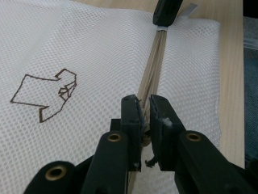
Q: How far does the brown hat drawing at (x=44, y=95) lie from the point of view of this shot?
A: 18.0 cm
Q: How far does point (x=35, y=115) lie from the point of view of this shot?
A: 16.8 cm
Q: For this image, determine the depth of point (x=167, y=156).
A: 7.9 cm
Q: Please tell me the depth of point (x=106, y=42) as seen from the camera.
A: 21.9 cm
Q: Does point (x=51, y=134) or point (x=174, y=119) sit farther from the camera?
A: Point (x=51, y=134)
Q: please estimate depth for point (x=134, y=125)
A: 7.9 cm
